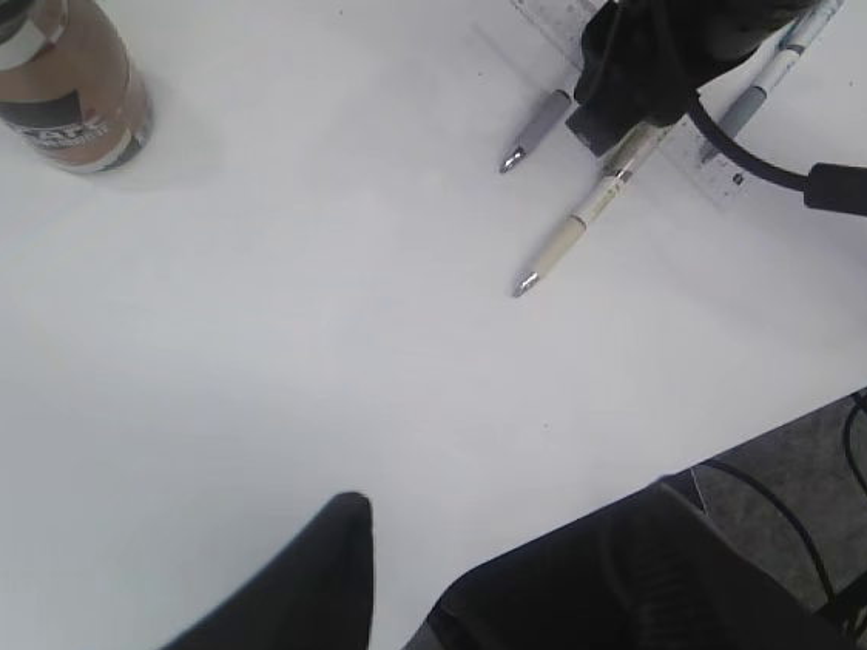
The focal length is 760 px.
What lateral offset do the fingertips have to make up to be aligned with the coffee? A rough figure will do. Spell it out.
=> Left: sixteen centimetres.
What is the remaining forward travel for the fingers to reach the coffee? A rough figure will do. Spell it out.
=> Twenty centimetres.
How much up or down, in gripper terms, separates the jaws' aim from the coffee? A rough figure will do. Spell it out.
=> Up: six centimetres.
